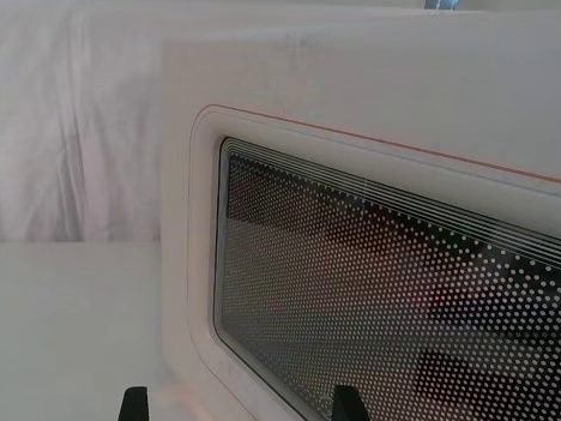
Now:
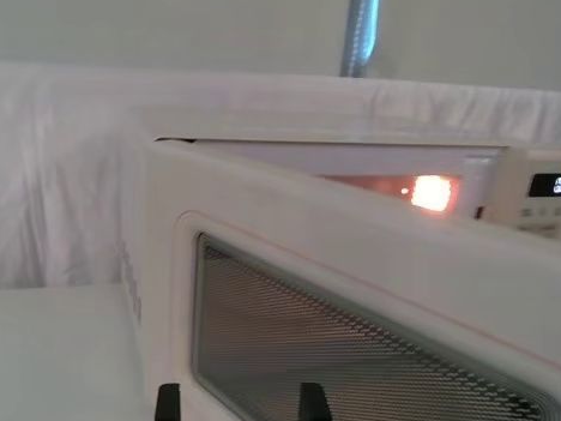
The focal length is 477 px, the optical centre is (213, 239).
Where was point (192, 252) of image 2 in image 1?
[213, 164]
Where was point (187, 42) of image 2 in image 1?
out of view
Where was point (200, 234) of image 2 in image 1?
[224, 139]
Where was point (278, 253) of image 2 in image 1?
[321, 139]
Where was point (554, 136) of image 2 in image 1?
out of view
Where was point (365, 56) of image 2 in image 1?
out of view
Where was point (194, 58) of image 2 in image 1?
[255, 1]
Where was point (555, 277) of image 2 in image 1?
out of view
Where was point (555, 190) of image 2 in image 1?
out of view
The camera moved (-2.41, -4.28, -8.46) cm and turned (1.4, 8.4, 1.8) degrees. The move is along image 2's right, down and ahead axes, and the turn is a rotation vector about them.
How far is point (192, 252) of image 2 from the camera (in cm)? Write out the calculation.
In image 1: (213, 164)
Lens distortion: small
With the camera's turn undone = (213, 164) rotated by (-1.4, -8.4, -1.8) degrees = (140, 176)
Parallax in y = 176 − 252 = -76 px
Pixels from centre = 176 − 239 = -63 px
Depth = (focal length × move down − pixels from centre × move ahead) ÷ parallax = (477 × (-4.28) − (-63) × (-8.46)) ÷ (-76) = (-2041.56 − 532.98) ÷ (-76) = -2574.54 ÷ (-76) = 33.9 cm
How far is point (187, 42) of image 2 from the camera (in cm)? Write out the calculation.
In image 1: out of view, so can't triangulate
Depth ≈ 91.0 cm
